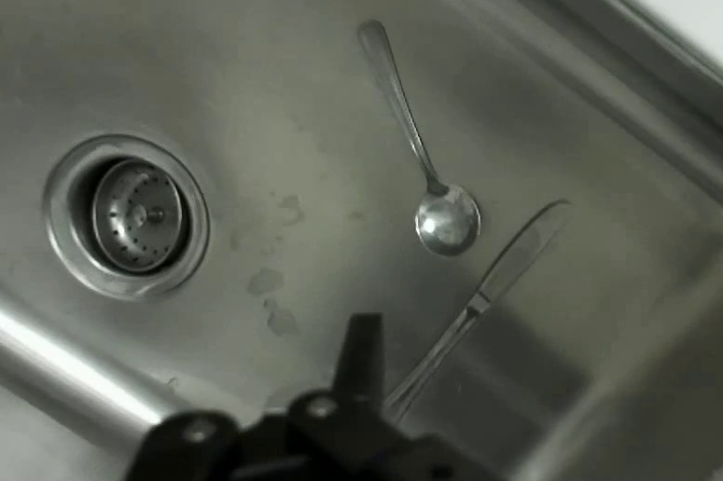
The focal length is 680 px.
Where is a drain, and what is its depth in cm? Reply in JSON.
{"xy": [122, 202], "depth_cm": 47.8}
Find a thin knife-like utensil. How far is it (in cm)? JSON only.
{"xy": [529, 242], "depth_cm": 45.6}
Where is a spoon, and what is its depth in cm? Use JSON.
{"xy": [446, 214], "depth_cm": 45.6}
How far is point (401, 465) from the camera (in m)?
0.092
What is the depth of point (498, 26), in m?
0.420
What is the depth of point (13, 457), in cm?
44.1
